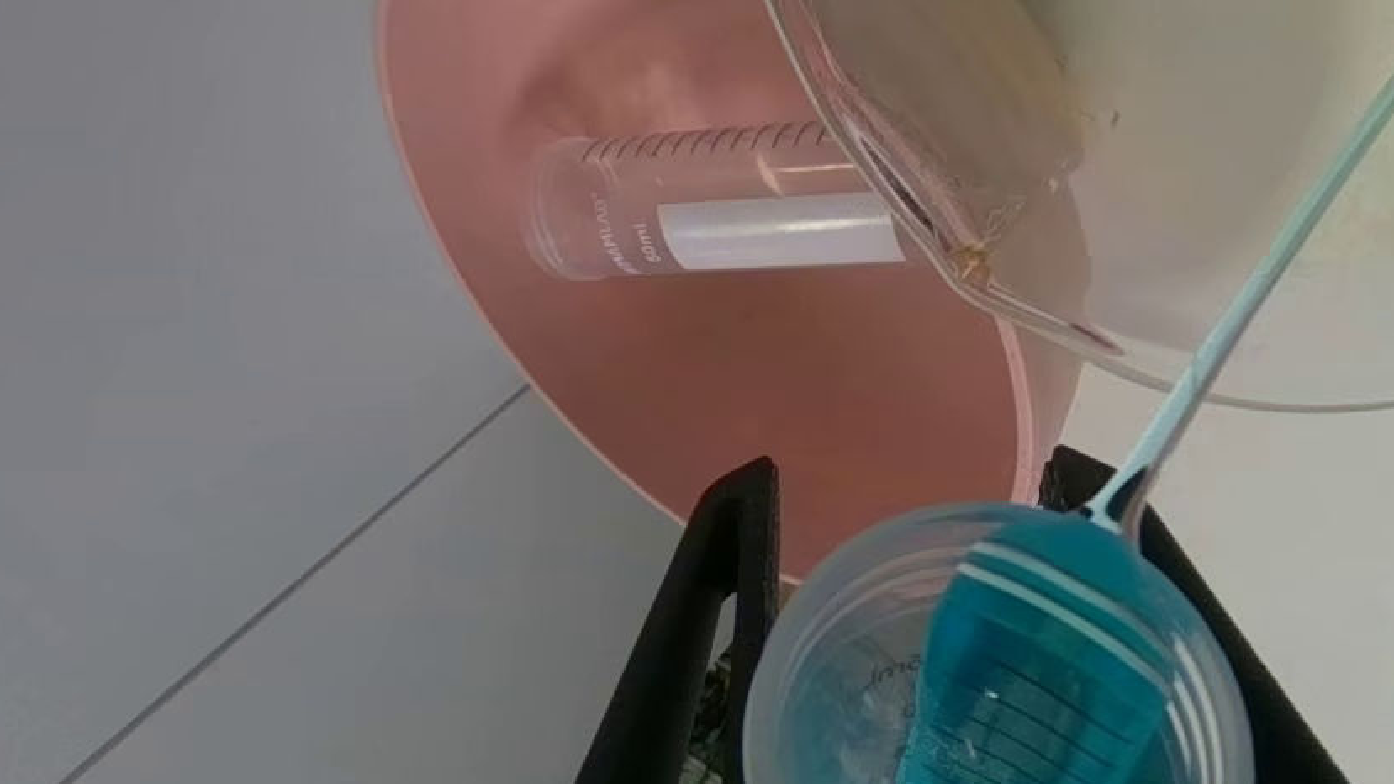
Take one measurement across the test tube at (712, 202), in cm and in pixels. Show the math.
Physical size ≈ 2.8 cm
Edges: (709, 129), (716, 269)
Size in pixels = √((716 - 709)² + (269 - 129)²) = 140 px
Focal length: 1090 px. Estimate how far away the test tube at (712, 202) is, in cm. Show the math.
Depth = focal length × physical size / size in pixels = 1090 × 2.8 / 140 = 21.8 cm
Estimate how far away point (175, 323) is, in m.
0.276
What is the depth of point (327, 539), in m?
0.369
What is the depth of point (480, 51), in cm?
21.5
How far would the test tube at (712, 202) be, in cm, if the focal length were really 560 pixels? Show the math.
Depth = focal length × physical size / size in pixels = 560 × 2.8 / 140 = 11.2 cm
